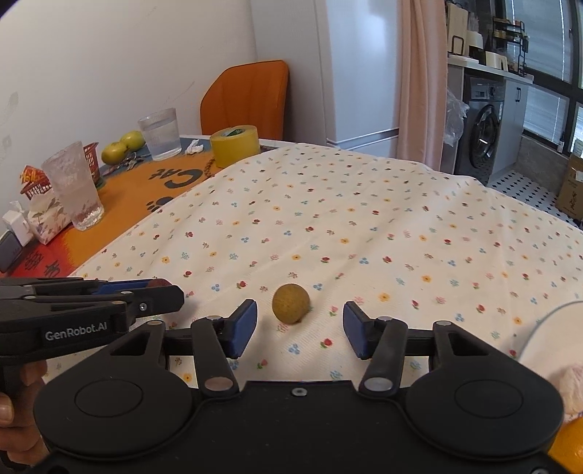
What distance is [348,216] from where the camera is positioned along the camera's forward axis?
10.89 inches

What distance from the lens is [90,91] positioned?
2.374ft

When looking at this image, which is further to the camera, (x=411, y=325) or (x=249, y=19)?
(x=249, y=19)

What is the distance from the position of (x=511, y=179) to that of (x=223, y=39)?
2.309m

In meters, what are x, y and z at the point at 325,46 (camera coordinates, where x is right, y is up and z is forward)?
(0.077, 0.599, 0.679)

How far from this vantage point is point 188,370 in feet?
0.516

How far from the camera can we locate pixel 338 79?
746mm

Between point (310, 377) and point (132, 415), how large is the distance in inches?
5.11

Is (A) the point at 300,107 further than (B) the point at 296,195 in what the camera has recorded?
Yes

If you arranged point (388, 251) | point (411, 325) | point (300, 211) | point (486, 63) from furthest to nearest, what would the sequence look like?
point (486, 63) > point (300, 211) > point (388, 251) > point (411, 325)

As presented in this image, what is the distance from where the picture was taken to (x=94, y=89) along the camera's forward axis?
731mm

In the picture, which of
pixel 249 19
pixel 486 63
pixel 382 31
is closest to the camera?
pixel 382 31

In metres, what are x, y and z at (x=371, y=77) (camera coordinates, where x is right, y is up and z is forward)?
(0.247, 0.570, 0.797)

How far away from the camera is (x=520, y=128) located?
1610 millimetres

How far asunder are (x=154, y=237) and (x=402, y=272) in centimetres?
25.8

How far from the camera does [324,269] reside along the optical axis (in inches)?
8.73

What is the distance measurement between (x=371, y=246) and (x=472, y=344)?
0.526ft

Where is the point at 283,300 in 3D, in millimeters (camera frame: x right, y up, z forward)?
(-11, -39, 178)

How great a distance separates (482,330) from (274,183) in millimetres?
281

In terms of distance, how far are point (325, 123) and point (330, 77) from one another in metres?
0.166

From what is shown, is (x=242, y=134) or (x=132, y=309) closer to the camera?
(x=132, y=309)

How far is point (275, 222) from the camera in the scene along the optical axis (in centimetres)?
28.0

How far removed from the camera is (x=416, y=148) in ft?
3.319
